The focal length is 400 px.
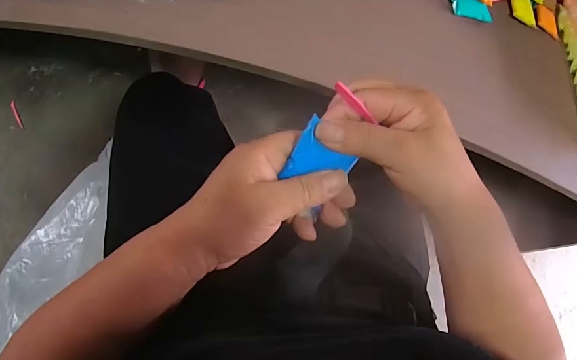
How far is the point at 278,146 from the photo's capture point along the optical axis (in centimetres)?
27.7

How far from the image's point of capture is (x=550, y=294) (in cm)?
118.2

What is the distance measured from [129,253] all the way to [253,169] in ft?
0.333

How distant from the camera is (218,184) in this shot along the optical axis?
25.9 cm

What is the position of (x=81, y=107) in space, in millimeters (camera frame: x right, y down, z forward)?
(-565, -214, 994)

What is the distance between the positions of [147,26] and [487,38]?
454 mm

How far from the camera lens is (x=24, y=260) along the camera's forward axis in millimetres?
727

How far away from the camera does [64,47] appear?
3.419 feet

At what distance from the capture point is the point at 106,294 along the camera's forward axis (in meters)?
0.241

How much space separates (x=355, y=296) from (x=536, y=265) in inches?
48.08

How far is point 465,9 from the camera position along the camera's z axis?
0.498 metres

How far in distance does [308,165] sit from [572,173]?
45.6cm

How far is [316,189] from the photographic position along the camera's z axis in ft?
0.890

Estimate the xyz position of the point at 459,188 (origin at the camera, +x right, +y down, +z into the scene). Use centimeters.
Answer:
(11.5, 0.3, 25.4)

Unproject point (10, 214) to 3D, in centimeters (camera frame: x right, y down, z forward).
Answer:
(-74.1, 6.4, 88.7)

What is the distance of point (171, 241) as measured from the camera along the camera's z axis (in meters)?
0.246
